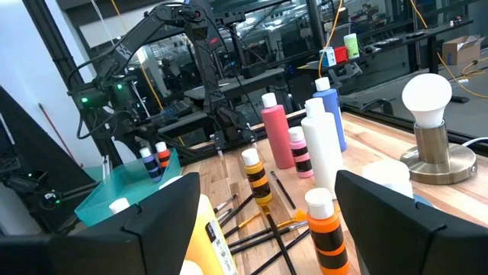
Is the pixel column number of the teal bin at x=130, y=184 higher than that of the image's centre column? no
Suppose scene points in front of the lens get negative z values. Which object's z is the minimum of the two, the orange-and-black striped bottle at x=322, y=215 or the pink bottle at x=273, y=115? the pink bottle
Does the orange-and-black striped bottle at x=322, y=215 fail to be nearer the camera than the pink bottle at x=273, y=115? no
